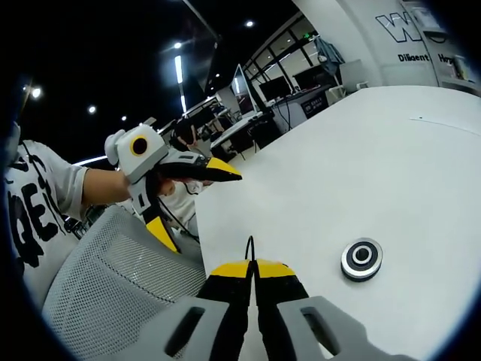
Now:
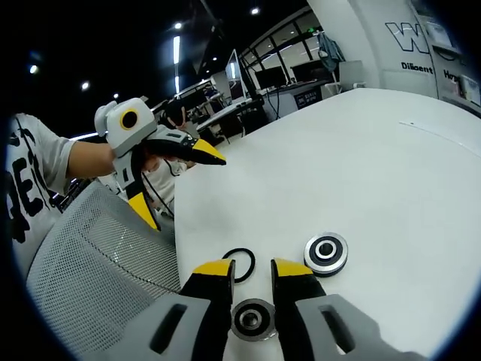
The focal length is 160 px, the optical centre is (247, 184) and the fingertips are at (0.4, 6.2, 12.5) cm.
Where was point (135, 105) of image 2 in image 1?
[144, 132]
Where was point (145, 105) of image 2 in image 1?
[153, 131]
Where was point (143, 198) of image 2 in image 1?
[161, 221]
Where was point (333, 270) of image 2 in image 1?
[368, 275]
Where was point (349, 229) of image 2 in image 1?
[377, 231]
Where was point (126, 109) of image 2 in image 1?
[135, 136]
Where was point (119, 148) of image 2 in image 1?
[132, 174]
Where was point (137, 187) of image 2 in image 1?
[153, 211]
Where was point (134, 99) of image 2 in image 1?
[142, 126]
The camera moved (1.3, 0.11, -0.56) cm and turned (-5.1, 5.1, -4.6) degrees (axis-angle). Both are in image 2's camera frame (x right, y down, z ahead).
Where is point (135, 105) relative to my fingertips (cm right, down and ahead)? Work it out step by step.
In image 1: (144, 132)
Lens distortion: too large to triangulate
Estimated depth ≈ 15.3 cm
Right of the camera ≈ -14.9 cm
Down from the camera ≈ -10.5 cm
From the fingertips = (right, down, depth) - fingertips = (-14.9, -10.5, 15.3) - (0.4, 6.2, 12.5) = (-15.3, -16.7, 2.8) cm
Between the fingers? no
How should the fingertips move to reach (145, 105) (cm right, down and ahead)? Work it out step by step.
In image 1: (153, 131)
Lens distortion: too large to triangulate
Estimated depth ≈ 16.8 cm
Right of the camera ≈ -14.3 cm
Down from the camera ≈ -11.0 cm
From the fingertips = (right, down, depth) - fingertips = (-14.3, -11.0, 16.8) - (0.4, 6.2, 12.5) = (-14.7, -17.2, 4.3) cm
Between the fingers? no
